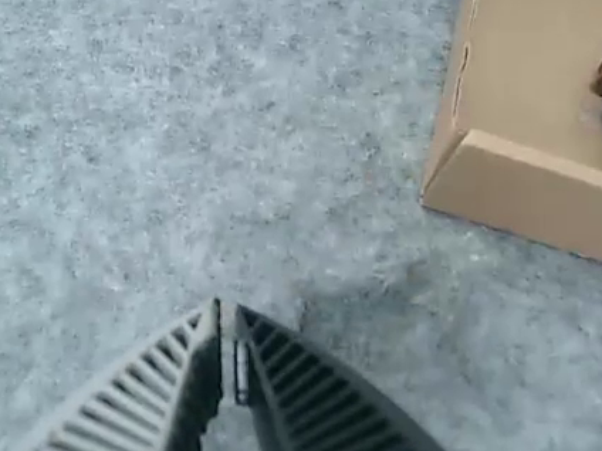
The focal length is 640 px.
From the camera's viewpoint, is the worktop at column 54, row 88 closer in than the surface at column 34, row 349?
No.
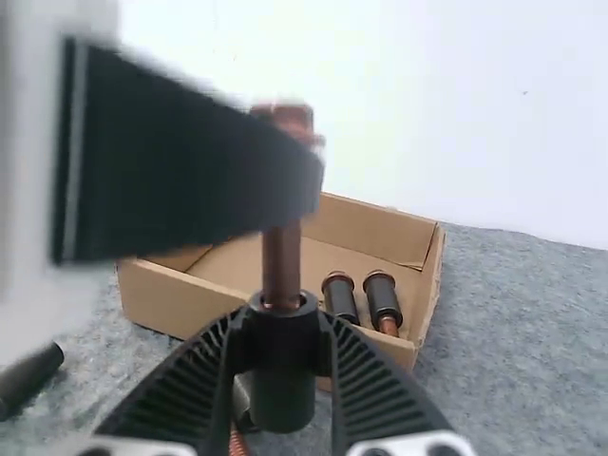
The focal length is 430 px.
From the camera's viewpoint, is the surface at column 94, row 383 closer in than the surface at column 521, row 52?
Yes.
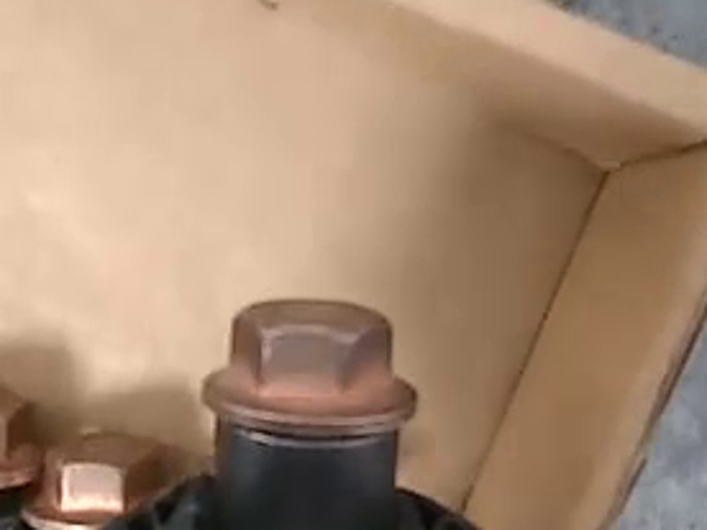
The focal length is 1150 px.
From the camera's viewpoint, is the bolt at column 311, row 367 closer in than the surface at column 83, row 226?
Yes.
